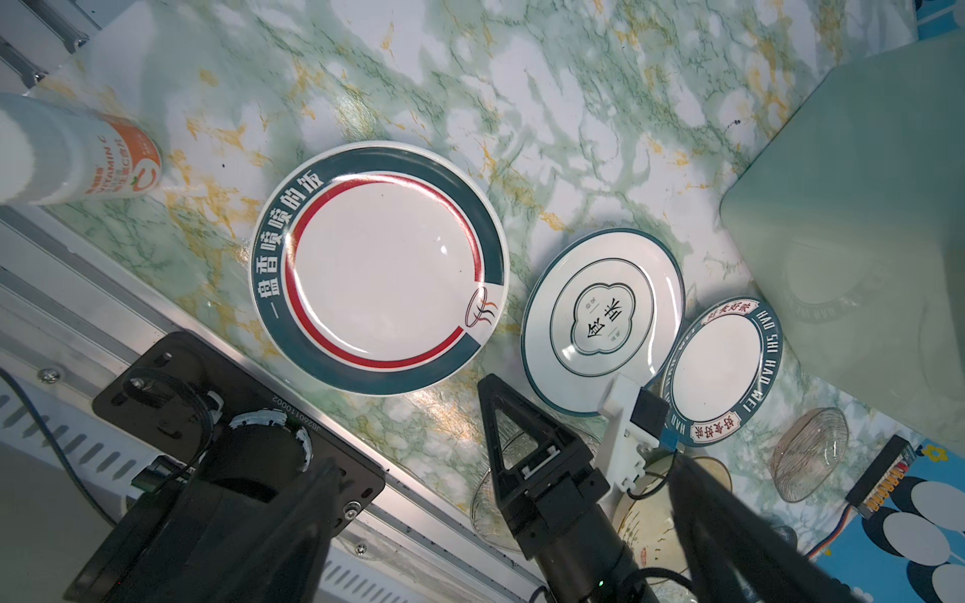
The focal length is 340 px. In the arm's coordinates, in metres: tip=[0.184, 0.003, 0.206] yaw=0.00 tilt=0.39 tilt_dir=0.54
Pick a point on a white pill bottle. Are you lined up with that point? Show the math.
White pill bottle: pixel (115, 162)
Spot straight below the gripper: (418, 280)
Gap right in the picture ≈ -0.151 m
Gap up in the picture ≈ 0.082 m
Picture right, in the arm's axes = (cos(yaw), sin(yaw)) = (cos(0.00), sin(0.00)) = (1.000, 0.000)
Picture up, in the arm's axes = (-sin(yaw), cos(yaw)) = (0.000, 1.000)
Move = gap right * picture right + gap up * picture up = -0.151 * (1.000, 0.000) + 0.082 * (0.000, 1.000) = (-0.151, 0.082) m
Goal = tip + move = (0.184, 0.003) + (-0.151, 0.082) = (0.033, 0.085) m
Distance to move = sqrt((-0.151)^2 + 0.082^2) = 0.172 m
Lined up (within 0.02 m)? 0.172 >= 0.02, so no
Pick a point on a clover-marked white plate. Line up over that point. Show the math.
Clover-marked white plate: pixel (604, 308)
Spot straight below the gripper: (418, 280)
Gap right in the picture ≈ 0.176 m
Gap up in the picture ≈ -0.040 m
Picture right, in the arm's axes = (cos(yaw), sin(yaw)) = (cos(0.00), sin(0.00)) = (1.000, 0.000)
Picture up, in the arm's axes = (-sin(yaw), cos(yaw)) = (0.000, 1.000)
Move = gap right * picture right + gap up * picture up = 0.176 * (1.000, 0.000) + (-0.040) * (0.000, 1.000) = (0.176, -0.040) m
Goal = tip + move = (0.184, 0.003) + (0.176, -0.040) = (0.360, -0.037) m
Distance to move = sqrt(0.176^2 + (-0.040)^2) = 0.180 m
Lined up already (within 0.02 m)? 0.180 >= 0.02, so no
